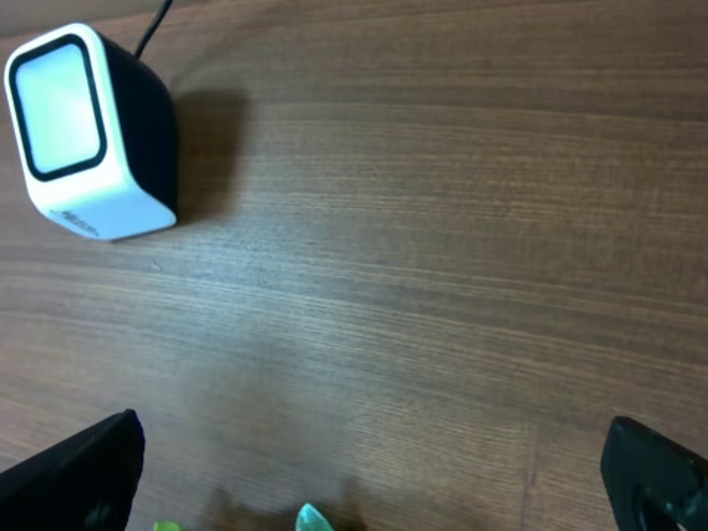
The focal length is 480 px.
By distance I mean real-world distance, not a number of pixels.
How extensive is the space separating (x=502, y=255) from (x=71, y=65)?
289mm

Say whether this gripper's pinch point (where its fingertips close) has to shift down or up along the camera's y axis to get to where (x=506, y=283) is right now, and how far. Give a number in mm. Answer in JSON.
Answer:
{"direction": "up", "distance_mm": 25}

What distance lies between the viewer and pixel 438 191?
0.920 ft

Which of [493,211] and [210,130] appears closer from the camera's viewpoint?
[493,211]

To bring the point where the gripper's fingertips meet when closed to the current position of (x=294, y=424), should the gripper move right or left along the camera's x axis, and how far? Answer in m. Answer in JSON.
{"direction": "left", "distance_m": 0.039}

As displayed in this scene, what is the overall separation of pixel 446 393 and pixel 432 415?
0.014 meters

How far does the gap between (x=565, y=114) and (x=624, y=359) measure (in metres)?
0.135

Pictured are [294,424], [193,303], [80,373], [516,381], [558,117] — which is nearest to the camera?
[516,381]

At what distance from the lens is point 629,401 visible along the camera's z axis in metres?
0.220

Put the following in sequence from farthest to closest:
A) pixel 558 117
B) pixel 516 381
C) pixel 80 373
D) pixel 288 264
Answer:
pixel 80 373 → pixel 288 264 → pixel 558 117 → pixel 516 381

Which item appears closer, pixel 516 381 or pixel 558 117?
pixel 516 381

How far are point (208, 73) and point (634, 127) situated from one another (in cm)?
30.4

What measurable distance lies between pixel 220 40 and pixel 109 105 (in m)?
0.121

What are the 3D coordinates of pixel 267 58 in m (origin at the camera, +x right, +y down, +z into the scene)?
(-0.064, -0.154, 0.356)

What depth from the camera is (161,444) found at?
1.044 feet

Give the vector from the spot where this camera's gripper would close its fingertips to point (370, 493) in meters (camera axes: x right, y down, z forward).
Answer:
(0.006, 0.089, 0.163)

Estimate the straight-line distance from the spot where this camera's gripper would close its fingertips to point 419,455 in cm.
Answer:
17.4

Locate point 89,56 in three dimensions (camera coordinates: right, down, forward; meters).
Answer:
(-0.164, -0.130, 0.301)

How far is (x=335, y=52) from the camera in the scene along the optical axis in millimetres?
333

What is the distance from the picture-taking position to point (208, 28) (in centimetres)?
38.8

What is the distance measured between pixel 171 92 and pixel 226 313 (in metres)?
0.194

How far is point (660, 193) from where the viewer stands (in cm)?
23.4

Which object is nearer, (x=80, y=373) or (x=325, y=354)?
(x=325, y=354)

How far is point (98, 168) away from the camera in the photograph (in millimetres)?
306

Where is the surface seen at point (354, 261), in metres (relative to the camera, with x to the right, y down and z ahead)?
(0.001, -0.002, 0.292)

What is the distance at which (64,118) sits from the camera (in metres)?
0.312

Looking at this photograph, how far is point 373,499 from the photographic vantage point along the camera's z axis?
257 millimetres
